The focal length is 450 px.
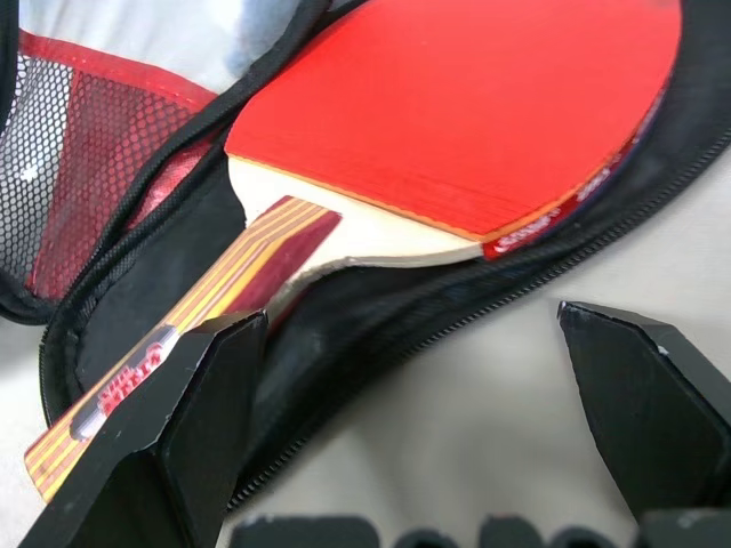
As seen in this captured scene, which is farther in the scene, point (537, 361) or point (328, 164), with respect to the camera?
point (328, 164)

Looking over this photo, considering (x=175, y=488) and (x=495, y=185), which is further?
(x=495, y=185)

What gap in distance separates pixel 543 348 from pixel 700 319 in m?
0.034

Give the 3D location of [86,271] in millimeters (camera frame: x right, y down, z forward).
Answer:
(-105, -1, 171)

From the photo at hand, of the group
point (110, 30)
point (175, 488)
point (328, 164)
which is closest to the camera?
point (175, 488)

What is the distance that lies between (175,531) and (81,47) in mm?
216

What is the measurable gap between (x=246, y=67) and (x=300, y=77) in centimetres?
3.2

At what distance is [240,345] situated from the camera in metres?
0.085

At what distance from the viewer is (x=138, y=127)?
187 mm

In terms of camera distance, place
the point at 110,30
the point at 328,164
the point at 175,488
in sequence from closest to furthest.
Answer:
the point at 175,488
the point at 328,164
the point at 110,30

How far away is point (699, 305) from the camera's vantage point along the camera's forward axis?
101 mm

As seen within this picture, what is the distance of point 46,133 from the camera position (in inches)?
7.61

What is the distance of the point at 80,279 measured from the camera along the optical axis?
6.74 inches

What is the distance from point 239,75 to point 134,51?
0.166 feet

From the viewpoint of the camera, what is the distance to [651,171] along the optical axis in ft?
0.376

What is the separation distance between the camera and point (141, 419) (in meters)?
0.060

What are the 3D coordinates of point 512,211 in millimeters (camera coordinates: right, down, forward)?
(37, -15, 108)

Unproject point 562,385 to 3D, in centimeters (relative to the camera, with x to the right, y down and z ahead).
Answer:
(4.6, 2.5, 10.2)

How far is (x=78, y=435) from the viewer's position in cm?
11.0

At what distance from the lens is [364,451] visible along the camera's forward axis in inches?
4.38

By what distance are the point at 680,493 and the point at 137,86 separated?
8.62 inches

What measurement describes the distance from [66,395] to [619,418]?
6.45 inches
